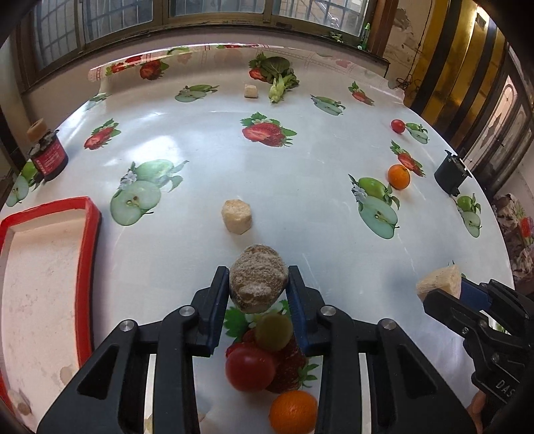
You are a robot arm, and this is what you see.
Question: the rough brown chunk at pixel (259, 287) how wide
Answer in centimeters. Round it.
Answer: 3 cm, roughly.

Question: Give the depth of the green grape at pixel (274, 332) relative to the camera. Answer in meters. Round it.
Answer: 0.12 m, roughly.

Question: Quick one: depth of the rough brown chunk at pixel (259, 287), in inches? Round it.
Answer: It's 4 in away.

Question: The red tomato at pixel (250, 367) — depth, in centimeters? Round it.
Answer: Depth: 10 cm.

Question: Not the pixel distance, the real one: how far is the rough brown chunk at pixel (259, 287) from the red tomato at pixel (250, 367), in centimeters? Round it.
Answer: 5 cm or so.

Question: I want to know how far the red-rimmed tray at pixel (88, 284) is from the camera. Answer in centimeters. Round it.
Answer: The depth is 12 cm.

